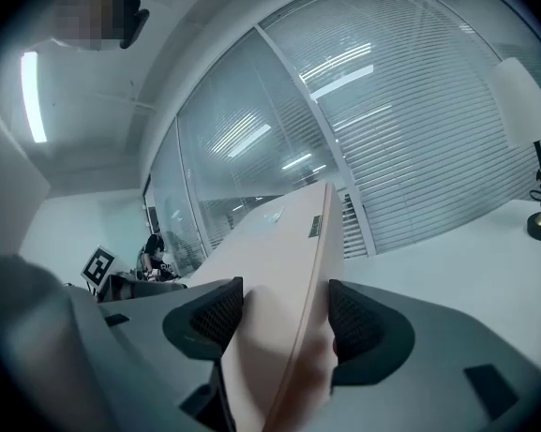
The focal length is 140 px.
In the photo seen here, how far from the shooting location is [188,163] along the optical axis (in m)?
1.04

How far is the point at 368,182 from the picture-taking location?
431mm

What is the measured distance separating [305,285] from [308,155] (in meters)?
0.56

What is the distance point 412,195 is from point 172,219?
6.078 feet

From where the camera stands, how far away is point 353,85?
37.1cm

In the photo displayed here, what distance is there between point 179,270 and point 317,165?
184.7 cm

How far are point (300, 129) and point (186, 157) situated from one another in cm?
99.6

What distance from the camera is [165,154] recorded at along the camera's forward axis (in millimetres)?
1296

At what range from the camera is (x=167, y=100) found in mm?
1217

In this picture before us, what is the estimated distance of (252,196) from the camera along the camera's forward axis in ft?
2.41

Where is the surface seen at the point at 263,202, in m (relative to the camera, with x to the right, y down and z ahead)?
(-0.033, -0.065, 0.701)

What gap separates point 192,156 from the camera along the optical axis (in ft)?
3.27

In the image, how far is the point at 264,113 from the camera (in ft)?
2.01

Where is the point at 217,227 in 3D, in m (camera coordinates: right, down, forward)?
(-0.367, 0.079, 0.949)

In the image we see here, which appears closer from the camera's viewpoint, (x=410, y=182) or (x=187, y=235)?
(x=410, y=182)

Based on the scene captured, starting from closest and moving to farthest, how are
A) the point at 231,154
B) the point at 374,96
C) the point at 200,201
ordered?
the point at 374,96
the point at 231,154
the point at 200,201

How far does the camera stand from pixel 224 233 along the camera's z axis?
916 millimetres

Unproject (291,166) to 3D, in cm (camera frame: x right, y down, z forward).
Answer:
(8.9, -21.8, 59.2)

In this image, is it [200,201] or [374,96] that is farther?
[200,201]

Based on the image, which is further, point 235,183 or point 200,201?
point 200,201

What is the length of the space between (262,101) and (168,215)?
4.876 feet

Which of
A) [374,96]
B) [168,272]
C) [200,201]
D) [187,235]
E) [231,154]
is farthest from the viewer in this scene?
[168,272]

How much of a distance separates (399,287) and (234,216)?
80.2 centimetres
